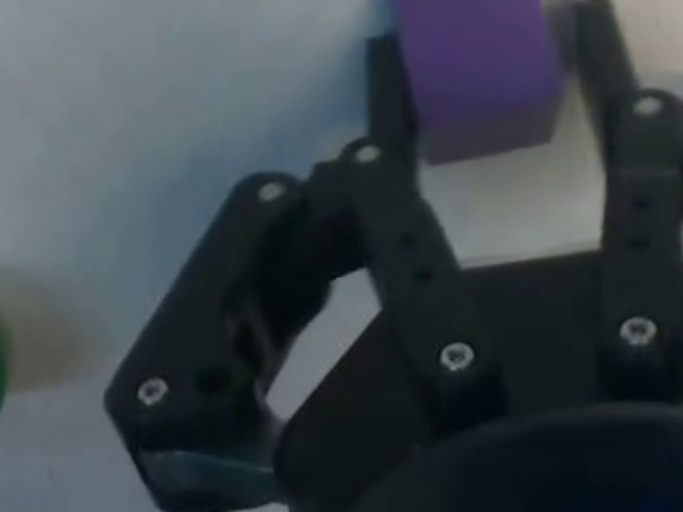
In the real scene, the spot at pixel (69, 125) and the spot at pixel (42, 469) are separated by 4.3 inches, point to point.
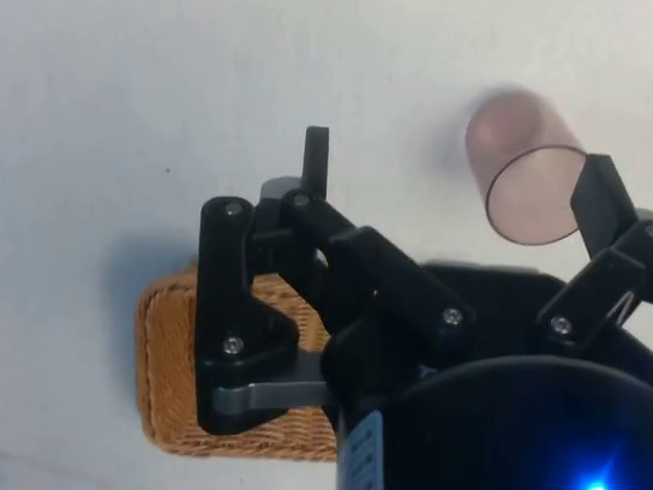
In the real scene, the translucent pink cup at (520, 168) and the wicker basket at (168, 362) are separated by 12.2 inches, point to point.
